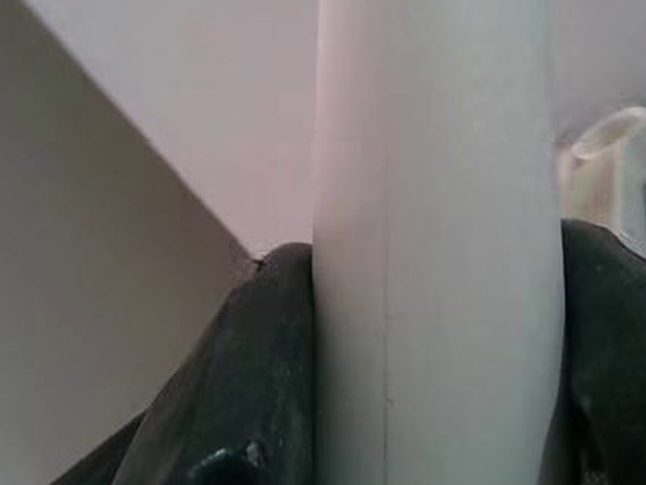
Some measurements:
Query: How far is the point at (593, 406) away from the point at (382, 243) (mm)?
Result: Estimated: 29 millimeters.
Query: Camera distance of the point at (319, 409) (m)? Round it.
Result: Its depth is about 0.08 meters.
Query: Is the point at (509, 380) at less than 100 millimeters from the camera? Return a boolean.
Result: true
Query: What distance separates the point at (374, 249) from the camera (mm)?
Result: That's 73 millimeters.
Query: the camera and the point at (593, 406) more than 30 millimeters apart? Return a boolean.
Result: true
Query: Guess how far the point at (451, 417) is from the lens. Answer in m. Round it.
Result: 0.07 meters.
